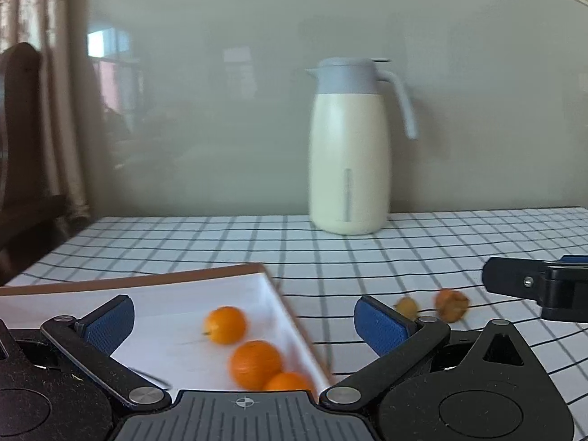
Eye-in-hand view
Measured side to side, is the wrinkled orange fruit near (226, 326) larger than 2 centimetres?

Yes

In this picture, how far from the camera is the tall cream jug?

48.0 centimetres

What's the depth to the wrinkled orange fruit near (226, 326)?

27.2 centimetres

